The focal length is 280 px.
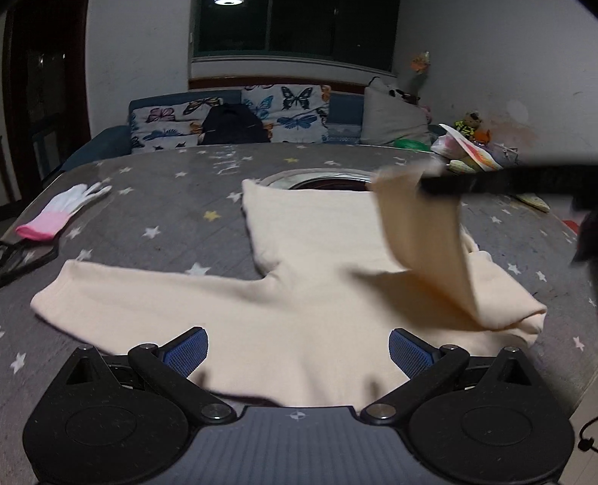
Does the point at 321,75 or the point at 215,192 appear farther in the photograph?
the point at 321,75

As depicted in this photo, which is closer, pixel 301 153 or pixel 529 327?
pixel 529 327

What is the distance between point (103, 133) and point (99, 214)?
1526 millimetres

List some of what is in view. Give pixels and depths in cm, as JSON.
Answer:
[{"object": "cream long-sleeved sweater", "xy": [316, 283], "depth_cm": 23.6}, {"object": "grey star-patterned table", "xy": [164, 207], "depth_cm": 33.9}, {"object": "sofa", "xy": [346, 112], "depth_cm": 184.6}]

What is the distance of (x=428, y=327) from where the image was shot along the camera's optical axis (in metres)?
0.20

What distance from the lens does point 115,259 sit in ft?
0.81

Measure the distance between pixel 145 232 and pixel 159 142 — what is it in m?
1.49

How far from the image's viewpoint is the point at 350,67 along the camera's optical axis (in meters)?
2.18

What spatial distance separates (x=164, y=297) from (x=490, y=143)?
6.872 ft

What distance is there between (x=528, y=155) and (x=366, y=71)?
1.65 meters

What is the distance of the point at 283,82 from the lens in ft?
5.68

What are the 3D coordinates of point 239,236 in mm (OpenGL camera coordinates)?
(-63, 7, -296)

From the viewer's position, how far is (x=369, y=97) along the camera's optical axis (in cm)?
182.0

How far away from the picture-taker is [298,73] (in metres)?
1.98

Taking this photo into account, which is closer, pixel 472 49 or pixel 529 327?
pixel 529 327

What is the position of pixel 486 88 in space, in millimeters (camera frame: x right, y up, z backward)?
(1366, 1162, -1510)

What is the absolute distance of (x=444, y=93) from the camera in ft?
6.29

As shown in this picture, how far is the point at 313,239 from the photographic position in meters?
0.30
